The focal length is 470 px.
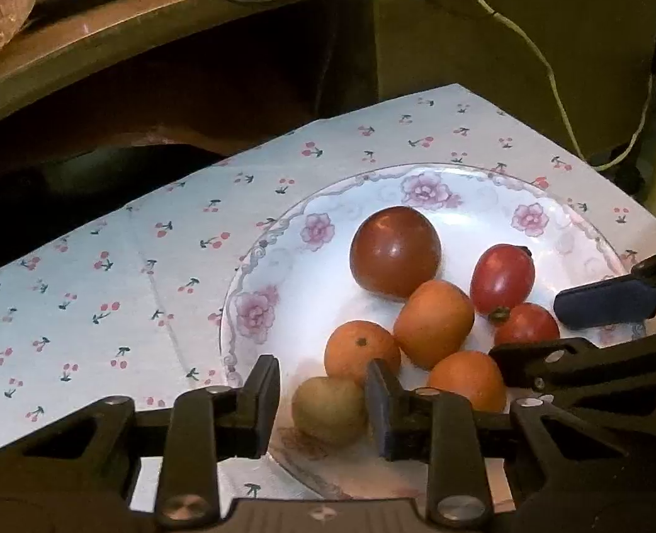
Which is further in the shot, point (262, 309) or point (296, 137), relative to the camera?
point (296, 137)

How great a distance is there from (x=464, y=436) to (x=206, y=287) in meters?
0.192

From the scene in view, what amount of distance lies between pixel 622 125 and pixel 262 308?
0.531 meters

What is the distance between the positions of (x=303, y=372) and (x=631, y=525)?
16.1cm

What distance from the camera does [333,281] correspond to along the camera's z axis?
9.06 inches

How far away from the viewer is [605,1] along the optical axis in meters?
0.377

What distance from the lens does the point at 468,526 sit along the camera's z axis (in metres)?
0.056

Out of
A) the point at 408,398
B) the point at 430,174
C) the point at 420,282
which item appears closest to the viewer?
the point at 408,398

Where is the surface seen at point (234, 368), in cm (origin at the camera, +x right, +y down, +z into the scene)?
(-3.7, 4.0, 17.9)

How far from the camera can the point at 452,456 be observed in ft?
0.254

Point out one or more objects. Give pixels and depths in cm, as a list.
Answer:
- small green-brown fruit [330, 409]: 16.1 cm
- plate [256, 263]: 21.6 cm

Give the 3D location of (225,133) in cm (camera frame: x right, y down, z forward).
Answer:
(-8.2, -10.6, 35.6)

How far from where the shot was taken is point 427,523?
0.187 ft

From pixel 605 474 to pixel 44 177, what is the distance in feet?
1.380

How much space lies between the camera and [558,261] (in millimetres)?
211

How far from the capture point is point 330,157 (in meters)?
0.305

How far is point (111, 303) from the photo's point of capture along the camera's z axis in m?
0.250

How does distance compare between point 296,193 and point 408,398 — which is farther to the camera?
point 296,193
